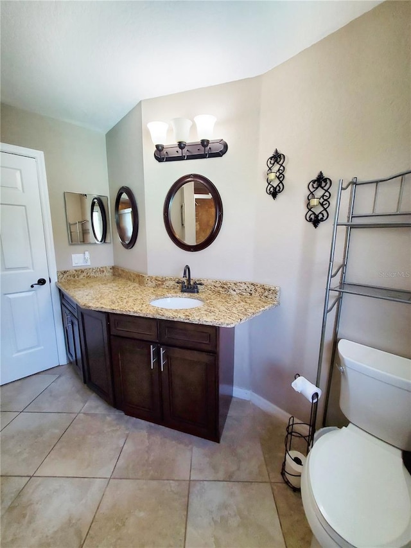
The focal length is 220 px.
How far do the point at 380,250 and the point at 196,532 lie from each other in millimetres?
1644

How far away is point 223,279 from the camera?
5.87ft

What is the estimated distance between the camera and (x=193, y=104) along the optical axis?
1.67 meters

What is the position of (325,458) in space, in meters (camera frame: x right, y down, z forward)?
(0.51, 0.79, 0.92)

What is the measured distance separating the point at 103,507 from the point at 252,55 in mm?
2672

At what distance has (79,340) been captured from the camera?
188 cm

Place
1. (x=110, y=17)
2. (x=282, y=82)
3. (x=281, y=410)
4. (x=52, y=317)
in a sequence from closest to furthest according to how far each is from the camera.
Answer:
1. (x=110, y=17)
2. (x=282, y=82)
3. (x=281, y=410)
4. (x=52, y=317)

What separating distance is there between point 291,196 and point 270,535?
1.80 meters

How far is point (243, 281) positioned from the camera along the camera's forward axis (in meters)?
1.71

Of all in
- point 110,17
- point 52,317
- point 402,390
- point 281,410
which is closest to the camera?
point 402,390

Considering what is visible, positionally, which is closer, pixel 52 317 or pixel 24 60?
pixel 24 60

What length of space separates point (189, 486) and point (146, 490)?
0.24 m

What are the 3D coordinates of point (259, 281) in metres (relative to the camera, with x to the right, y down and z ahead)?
(0.41, 0.06, 1.65)

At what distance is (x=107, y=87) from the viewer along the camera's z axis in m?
1.64

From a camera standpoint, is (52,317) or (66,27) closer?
(66,27)

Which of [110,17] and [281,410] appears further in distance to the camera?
[281,410]

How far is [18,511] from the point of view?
1103mm

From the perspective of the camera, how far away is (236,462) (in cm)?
133

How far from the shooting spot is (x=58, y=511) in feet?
3.62

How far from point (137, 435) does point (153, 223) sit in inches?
64.7

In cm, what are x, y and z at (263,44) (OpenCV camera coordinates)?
(33, -132, 125)

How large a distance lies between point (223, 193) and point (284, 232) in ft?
1.82

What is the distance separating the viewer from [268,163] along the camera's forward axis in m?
1.50
